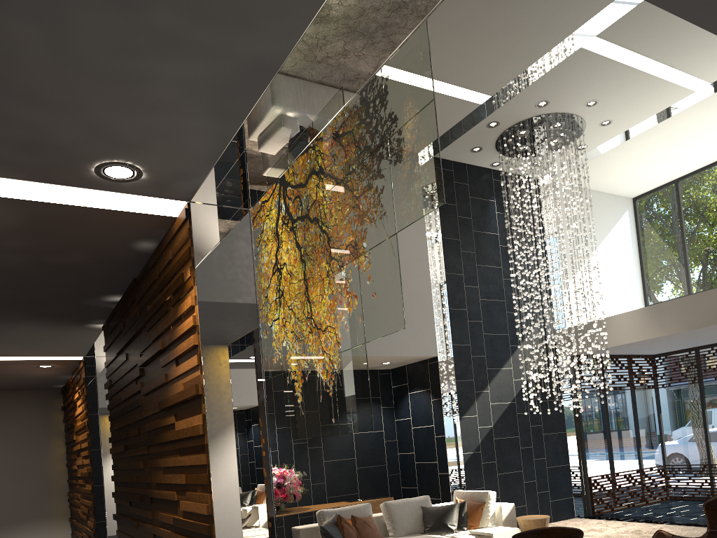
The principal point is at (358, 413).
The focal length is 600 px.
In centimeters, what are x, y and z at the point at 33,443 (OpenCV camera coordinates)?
(-470, 42, 875)

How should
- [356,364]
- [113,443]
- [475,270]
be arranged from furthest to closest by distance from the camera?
[475,270] → [113,443] → [356,364]

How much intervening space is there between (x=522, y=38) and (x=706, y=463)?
26.2ft

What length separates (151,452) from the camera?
384cm

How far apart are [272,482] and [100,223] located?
61.7 inches

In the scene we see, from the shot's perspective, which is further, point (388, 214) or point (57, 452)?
point (57, 452)

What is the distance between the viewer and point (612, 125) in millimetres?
8908

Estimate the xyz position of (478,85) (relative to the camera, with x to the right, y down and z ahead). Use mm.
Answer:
(1509, -4134, 7589)

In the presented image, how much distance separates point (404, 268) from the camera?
29.3 feet

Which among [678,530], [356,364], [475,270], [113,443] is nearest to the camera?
[356,364]

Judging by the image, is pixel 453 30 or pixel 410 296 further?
pixel 410 296

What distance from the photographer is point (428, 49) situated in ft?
10.5

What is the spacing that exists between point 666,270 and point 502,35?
6.53 metres

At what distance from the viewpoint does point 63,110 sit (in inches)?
81.2

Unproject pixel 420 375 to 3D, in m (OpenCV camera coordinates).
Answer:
(0.97, -0.61, 9.49)

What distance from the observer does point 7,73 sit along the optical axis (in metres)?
1.85

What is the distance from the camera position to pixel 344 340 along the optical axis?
414cm

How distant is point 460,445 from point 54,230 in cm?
697

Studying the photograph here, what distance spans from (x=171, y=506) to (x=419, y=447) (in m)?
6.47

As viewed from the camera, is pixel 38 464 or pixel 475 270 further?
pixel 475 270

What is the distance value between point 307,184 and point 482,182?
246 inches

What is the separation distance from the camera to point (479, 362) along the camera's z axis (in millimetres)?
9509

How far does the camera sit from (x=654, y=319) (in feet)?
30.2
